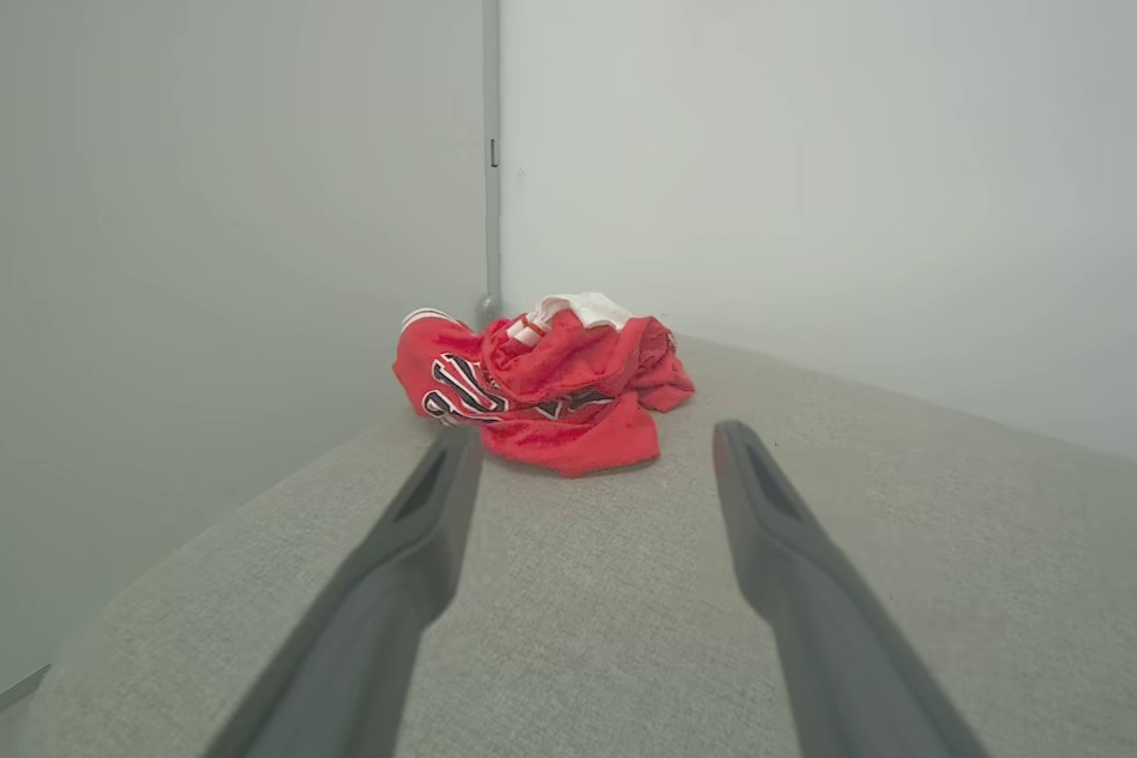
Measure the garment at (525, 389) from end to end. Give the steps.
Actual span ≈ 18.7 cm
Edge pixels: (410, 402), (684, 372)
Span in the image = √((684 - 410)² + (402 - 372)²) = 276 px
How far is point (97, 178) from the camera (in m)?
0.46
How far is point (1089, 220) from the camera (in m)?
0.54
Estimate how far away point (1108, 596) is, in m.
0.28
